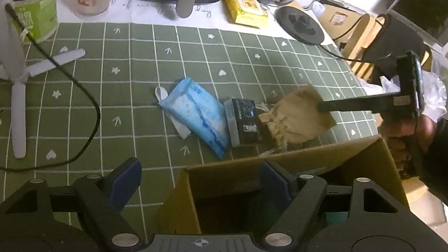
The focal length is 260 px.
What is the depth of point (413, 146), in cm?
26.9
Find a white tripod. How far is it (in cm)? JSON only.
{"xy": [6, 52], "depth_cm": 26.3}
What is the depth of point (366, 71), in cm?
77.9
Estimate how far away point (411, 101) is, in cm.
25.2
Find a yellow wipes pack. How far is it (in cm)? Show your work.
Pixel: (247, 8)
Opposite edges: (223, 2), (268, 15)
Size in pixels = √((268 - 223)² + (15 - 2)²) = 47 px
Physical size ≈ 11.1 cm
Depth = focal length × physical size / size in pixels = 260 × 11.1 / 47 = 61.4 cm
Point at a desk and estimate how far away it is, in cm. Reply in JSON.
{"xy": [134, 66], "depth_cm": 43.0}
